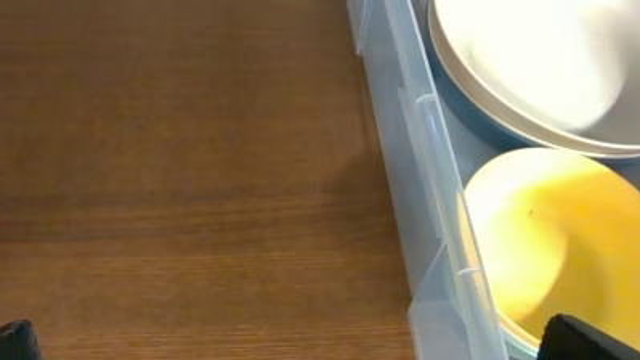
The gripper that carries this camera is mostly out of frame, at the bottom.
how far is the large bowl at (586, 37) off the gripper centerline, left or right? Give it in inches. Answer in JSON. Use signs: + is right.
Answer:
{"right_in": 9.0}
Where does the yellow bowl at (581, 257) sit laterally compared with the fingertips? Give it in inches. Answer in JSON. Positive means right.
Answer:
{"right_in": 7.0}
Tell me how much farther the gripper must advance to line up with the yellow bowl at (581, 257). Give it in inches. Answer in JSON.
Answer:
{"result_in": 7.6}
